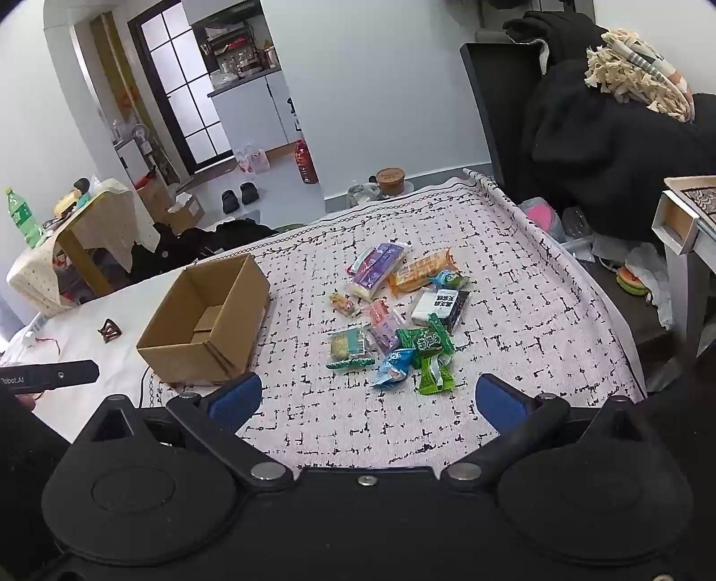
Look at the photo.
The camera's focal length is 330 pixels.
Point (155, 159) is it farther from camera than point (625, 332)? Return a boolean. Answer: True
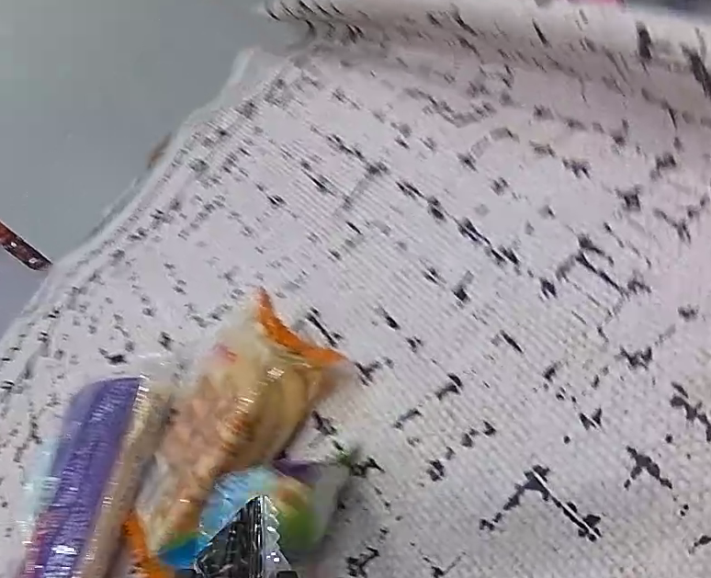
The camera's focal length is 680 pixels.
Point (473, 223) is it farther from camera than point (26, 253)? Return a boolean. Answer: False
